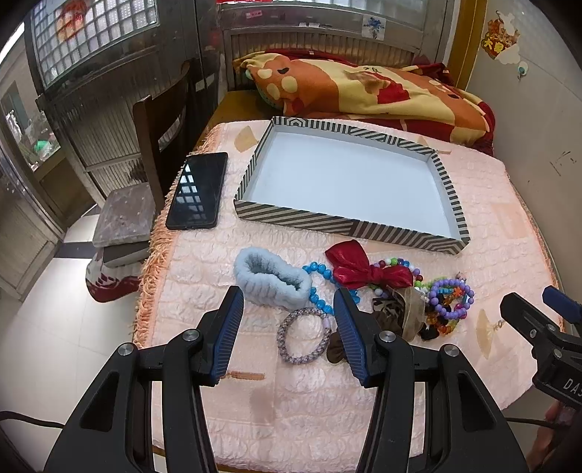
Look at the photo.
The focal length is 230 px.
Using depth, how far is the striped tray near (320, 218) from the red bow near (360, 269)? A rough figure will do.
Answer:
roughly 7cm
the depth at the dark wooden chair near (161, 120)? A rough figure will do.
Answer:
roughly 36cm
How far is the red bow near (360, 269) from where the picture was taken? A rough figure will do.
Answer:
roughly 24cm
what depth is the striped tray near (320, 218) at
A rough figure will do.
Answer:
roughly 26cm
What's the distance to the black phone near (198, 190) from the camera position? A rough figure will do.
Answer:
roughly 31cm
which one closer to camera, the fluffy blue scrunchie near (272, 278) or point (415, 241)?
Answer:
the fluffy blue scrunchie near (272, 278)
